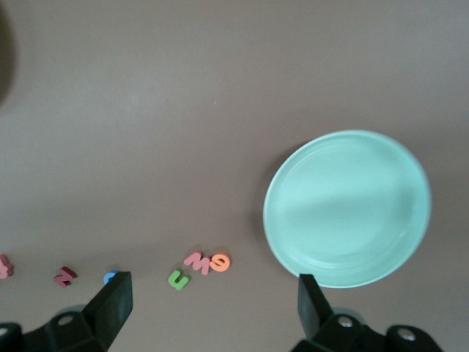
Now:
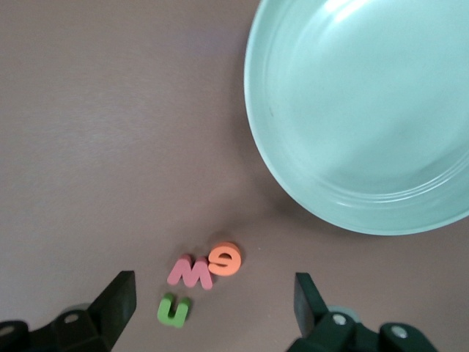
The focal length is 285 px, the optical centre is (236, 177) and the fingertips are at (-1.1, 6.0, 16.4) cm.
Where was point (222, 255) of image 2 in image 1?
[219, 259]
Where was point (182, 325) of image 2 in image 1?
[180, 288]
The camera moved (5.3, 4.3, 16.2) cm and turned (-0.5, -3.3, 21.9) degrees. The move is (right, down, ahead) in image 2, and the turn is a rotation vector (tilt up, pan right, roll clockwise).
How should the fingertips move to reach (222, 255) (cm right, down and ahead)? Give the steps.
Same point in image 1: (219, 259)
Lens distortion: small
Corrected for the turn = (219, 259) rotated by (0.5, 3.3, -21.9) degrees = (266, 254)
Disparity in x = 266 - 222 = 44 px
Pixels from centre = 266 - 236 = 30 px
Depth = (focal length · move right - pixels from centre · move ahead) / disparity = (285 · 5.3 - 30 · 16.2) / 44 = (1510.5 - 486) / 44 = 1024.5 / 44 = 23.3 cm
Right of the camera = (x - centre x) · depth / focal length = (222 - 236) · 23.3 / 285 = -1.1 cm
Down from the camera = (y - centre y) · depth / focal length = (255 - 177) · 23.3 / 285 = 6.4 cm
From the fingertips = (right, down, depth) - fingertips = (-1.1, 6.4, 23.3) - (-1.1, 6.0, 16.4) = (0.0, 0.4, 6.9) cm
Is that point where the fingertips would close? no
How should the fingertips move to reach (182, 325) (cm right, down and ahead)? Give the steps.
Same point in image 1: (180, 288)
Lens distortion: small
Corrected for the turn = (180, 288) rotated by (0.5, 3.3, -21.9) degrees = (241, 294)
Disparity in x = 241 - 182 = 59 px
Pixels from centre = 241 - 236 = 5 px
Depth = (focal length · move right - pixels from centre · move ahead) / disparity = (285 · 5.3 - 5 · 16.2) / 59 = (1510.5 - 81) / 59 = 1429.5 / 59 = 24.2 cm
Right of the camera ≈ -4.7 cm
Down from the camera ≈ 12.7 cm
From the fingertips = (right, down, depth) - fingertips = (-4.7, 12.7, 24.2) - (-1.1, 6.0, 16.4) = (-3.6, 6.7, 7.8) cm
Is that point where the fingertips would close? no
